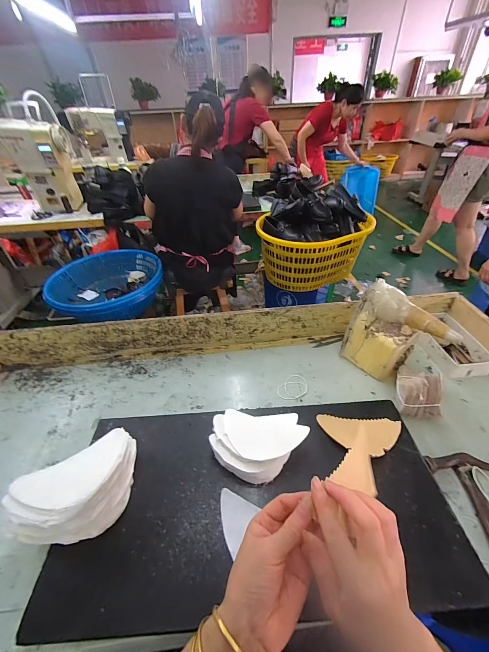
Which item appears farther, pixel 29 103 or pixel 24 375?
pixel 29 103

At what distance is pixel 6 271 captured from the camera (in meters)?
1.912

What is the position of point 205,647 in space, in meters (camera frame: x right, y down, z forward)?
(-0.032, 0.263, 0.225)

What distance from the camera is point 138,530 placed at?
1.337 ft

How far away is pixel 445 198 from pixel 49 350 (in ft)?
8.647

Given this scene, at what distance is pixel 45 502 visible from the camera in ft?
1.211

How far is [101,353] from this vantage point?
712 millimetres

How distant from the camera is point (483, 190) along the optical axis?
1851 mm

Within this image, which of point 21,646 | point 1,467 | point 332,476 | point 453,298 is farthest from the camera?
point 453,298

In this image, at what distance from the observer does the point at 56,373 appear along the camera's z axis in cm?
68.6

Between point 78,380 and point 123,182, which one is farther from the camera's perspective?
point 123,182

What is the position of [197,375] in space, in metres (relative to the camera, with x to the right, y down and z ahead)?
(-0.115, 0.121, 0.672)

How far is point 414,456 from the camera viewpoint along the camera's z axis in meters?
0.471

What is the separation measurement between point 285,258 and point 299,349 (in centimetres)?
69.0

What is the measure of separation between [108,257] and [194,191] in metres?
0.670

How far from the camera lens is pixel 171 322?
0.670 m

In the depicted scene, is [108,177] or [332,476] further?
[108,177]

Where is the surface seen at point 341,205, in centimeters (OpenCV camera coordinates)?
(45.3, -56.5, 128.2)

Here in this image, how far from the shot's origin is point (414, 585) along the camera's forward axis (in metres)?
0.359

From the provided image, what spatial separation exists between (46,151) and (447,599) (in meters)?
1.920

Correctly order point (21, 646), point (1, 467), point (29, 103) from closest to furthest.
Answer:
point (21, 646), point (1, 467), point (29, 103)

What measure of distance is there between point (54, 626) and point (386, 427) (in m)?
0.558

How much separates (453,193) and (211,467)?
99.33 inches
